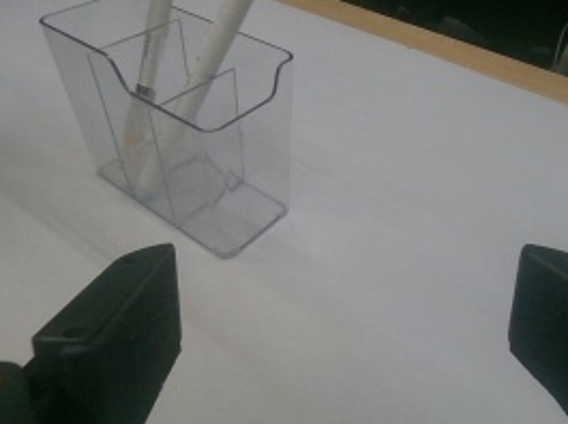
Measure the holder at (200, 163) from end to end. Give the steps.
Real size ≈ 13.5 cm
Opposite edges: (62, 78), (287, 167)
Size in pixels = sqrt((287 - 62)^2 + (167 - 78)^2) = 242 px
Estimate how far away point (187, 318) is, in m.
0.240
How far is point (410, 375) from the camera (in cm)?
22.1
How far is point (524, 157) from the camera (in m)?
0.345
